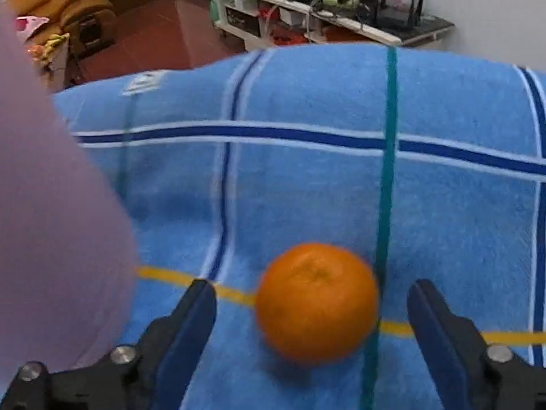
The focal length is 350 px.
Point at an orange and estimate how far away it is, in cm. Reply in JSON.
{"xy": [315, 300], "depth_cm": 11.5}
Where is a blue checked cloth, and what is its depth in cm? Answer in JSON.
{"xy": [237, 160], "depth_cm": 16.3}
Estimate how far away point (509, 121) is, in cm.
14.5
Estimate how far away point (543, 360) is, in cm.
11.6
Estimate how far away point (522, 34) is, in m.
0.997
